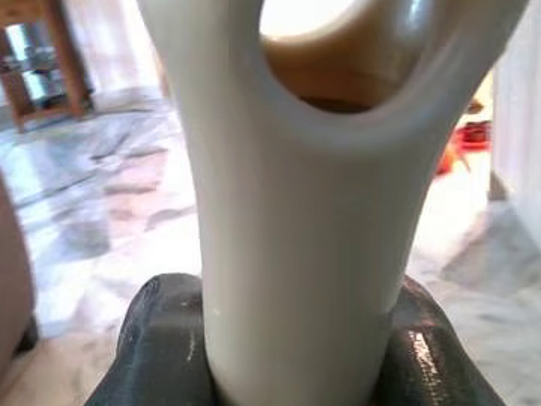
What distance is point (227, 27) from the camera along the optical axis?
0.059 meters

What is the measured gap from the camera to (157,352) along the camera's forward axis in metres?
0.067

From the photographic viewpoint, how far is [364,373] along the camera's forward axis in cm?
6.5

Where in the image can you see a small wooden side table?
(24, 32)

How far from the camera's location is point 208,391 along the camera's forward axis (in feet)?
0.213

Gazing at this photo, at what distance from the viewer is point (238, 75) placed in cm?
6.0

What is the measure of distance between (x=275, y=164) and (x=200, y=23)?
0.015 m

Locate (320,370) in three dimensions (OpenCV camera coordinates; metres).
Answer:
(0.005, 0.017, 0.062)

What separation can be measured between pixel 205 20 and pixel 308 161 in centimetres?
1.6

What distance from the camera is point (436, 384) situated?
0.214ft

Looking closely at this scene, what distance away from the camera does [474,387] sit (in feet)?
0.218

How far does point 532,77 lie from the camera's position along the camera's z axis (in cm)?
122.0

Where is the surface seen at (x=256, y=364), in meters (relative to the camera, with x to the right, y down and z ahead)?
(-0.001, 0.017, 0.062)

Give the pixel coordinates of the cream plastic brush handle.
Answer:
(313, 202)
